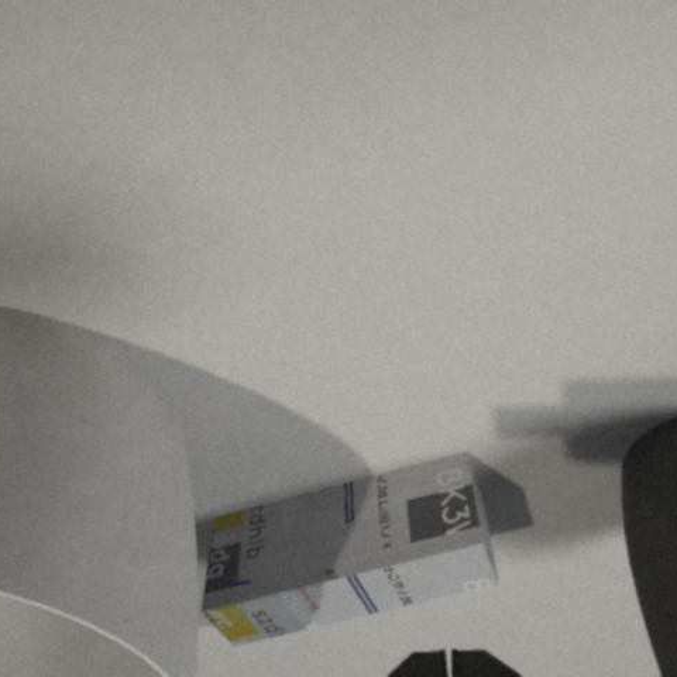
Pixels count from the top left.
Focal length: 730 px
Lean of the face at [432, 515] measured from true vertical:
0°
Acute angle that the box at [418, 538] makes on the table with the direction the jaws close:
16°
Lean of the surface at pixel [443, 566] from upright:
90°
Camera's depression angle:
50°
